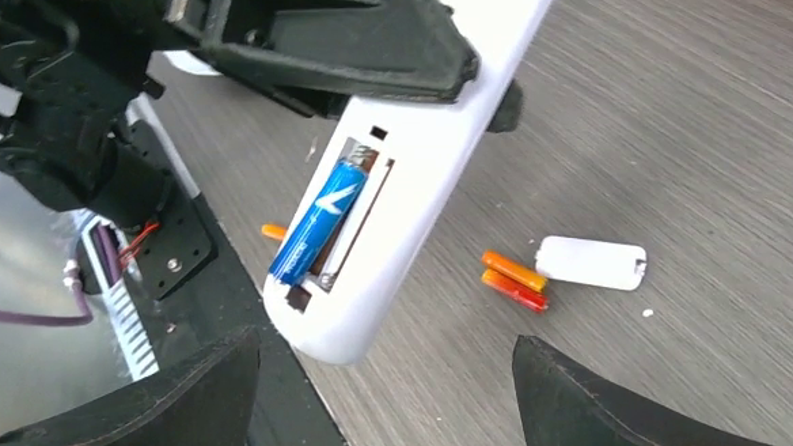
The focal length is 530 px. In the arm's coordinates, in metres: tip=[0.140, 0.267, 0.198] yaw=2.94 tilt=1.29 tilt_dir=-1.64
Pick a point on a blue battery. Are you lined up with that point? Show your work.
Blue battery: pixel (348, 177)
Where the gripper would land if lowered straight down: (512, 421)
Gap right in the image ≈ -0.007 m
Gap up in the image ≈ 0.048 m
Image right, in the arm's axes = (cos(yaw), sin(yaw)) = (cos(2.94), sin(2.94)) = (-0.980, 0.200)
Image up, in the arm's axes = (-sin(yaw), cos(yaw)) = (-0.200, -0.980)
Move = gap right × image right + gap up × image up = -0.007 × (-0.980, 0.200) + 0.048 × (-0.200, -0.980) = (-0.003, -0.048) m
Goal = tip + move = (0.140, 0.267) + (-0.003, -0.048) = (0.137, 0.219) m
Distance to move = √((-0.003)² + (-0.048)²) = 0.048 m
Lined up (within 0.02 m)? 0.048 ≥ 0.02, so no
